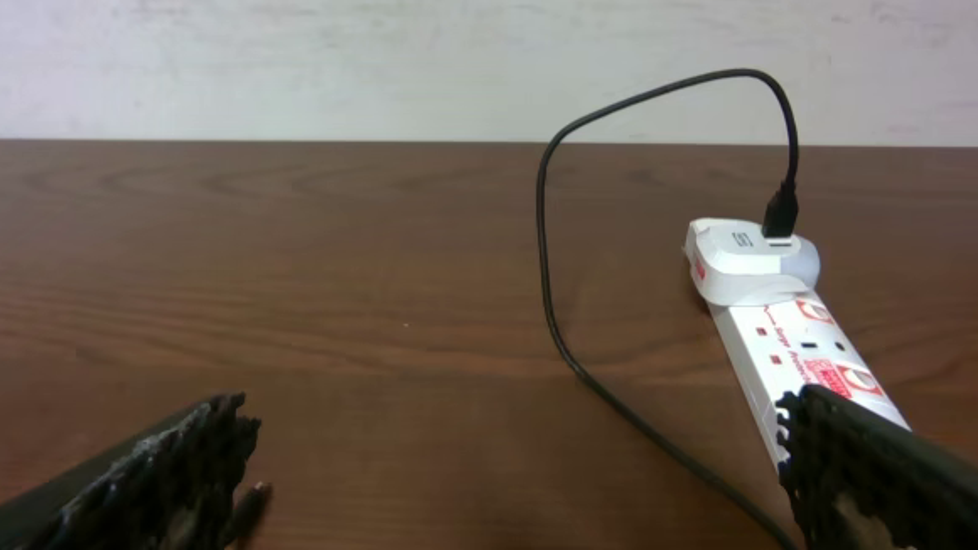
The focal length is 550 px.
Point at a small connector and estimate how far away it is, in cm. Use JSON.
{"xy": [783, 210], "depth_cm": 32.9}
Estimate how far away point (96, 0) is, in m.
0.550
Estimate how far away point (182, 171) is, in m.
0.580
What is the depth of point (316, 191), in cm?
52.5
